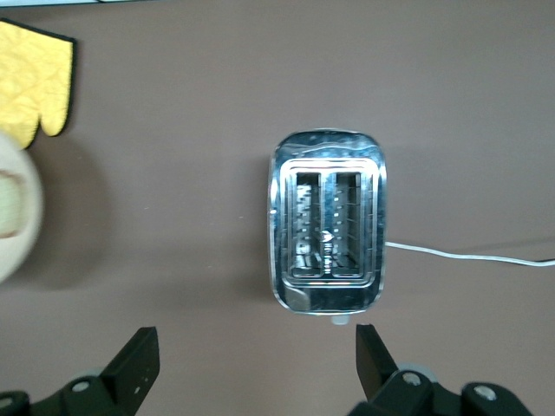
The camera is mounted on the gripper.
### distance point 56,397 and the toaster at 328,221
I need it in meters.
Roughly 0.371 m.

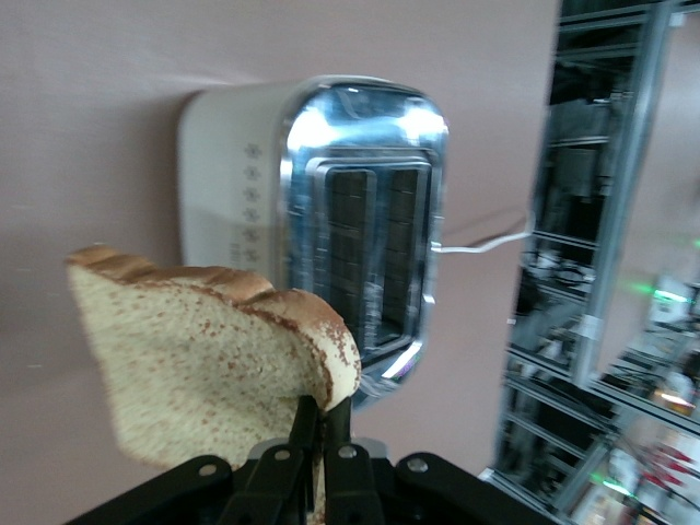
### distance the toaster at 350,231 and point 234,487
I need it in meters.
Roughly 0.211 m.

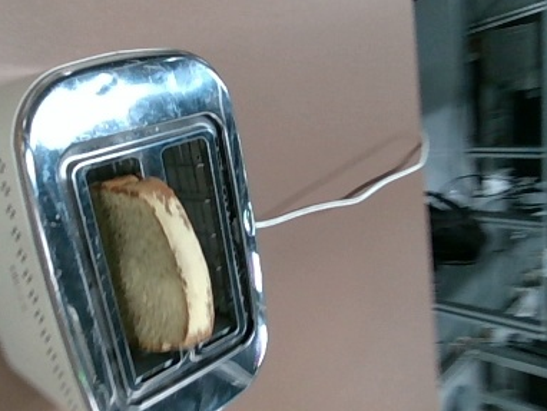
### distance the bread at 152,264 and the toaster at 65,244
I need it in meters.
Roughly 0.050 m.

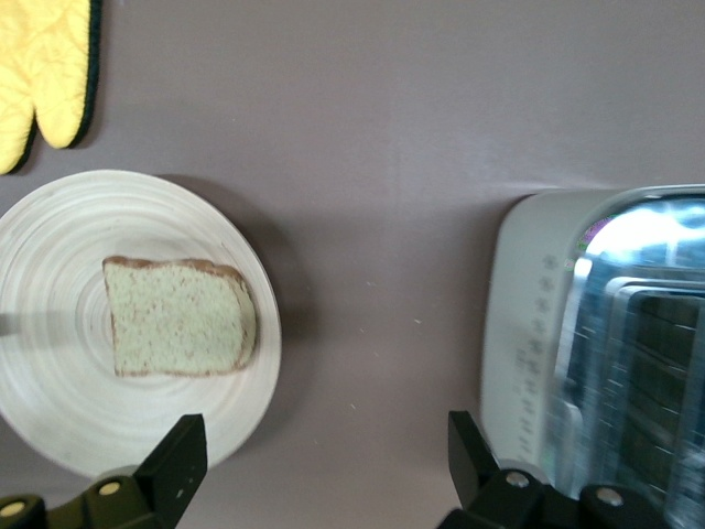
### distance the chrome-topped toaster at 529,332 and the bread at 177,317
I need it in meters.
Roughly 0.302 m.

